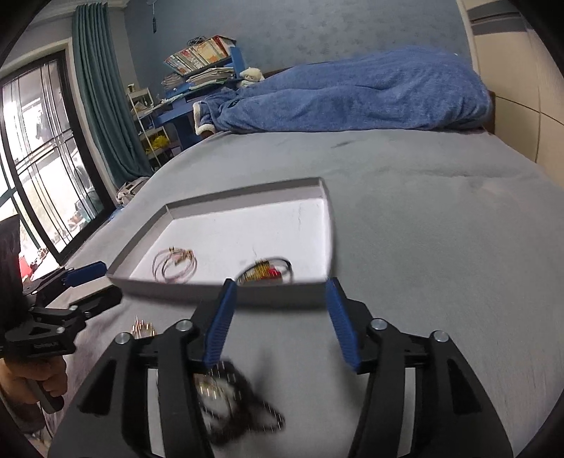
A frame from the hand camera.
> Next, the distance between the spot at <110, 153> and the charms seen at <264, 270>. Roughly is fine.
about 205 cm
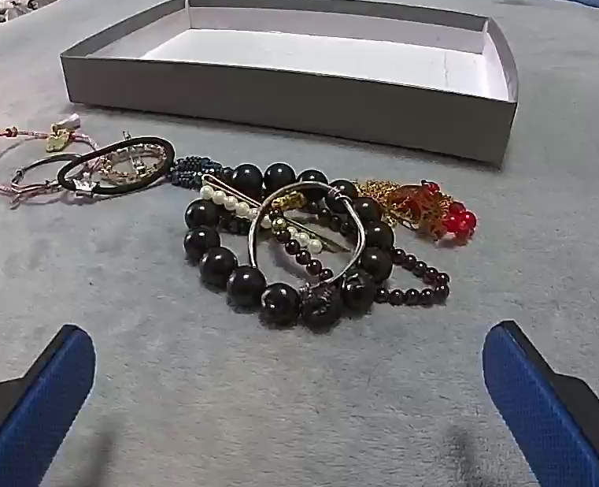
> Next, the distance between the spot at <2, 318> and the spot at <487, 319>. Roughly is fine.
about 18 cm
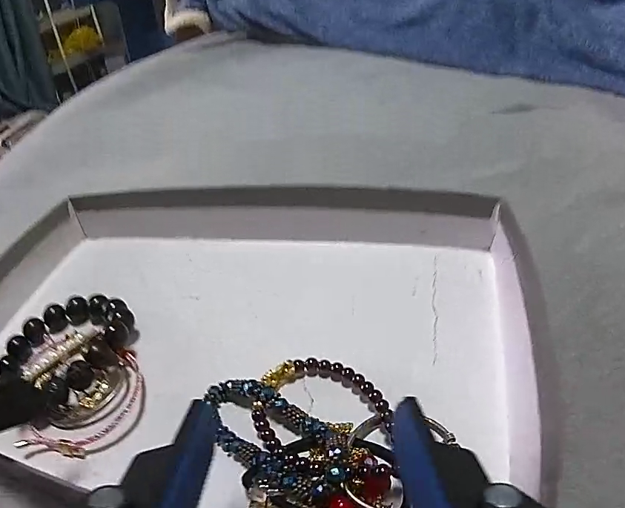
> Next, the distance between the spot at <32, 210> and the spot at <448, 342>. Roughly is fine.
about 38 cm
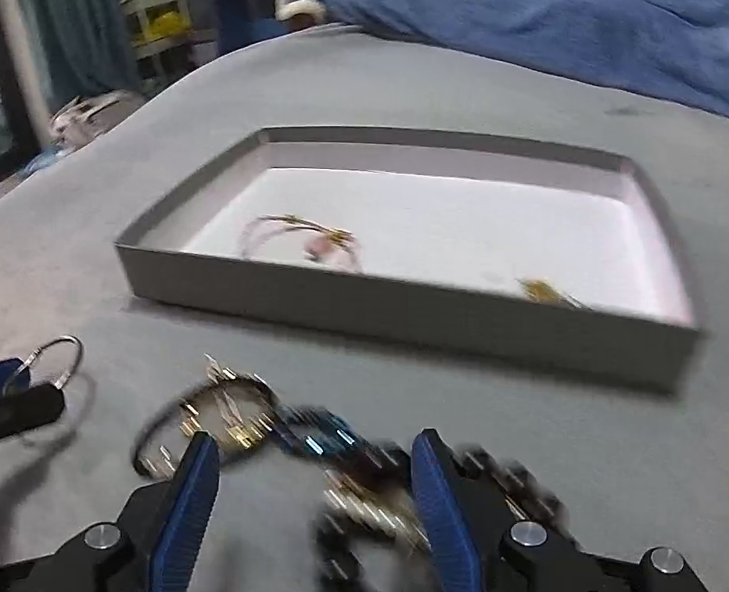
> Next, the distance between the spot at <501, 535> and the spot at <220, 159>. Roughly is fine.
about 31 cm
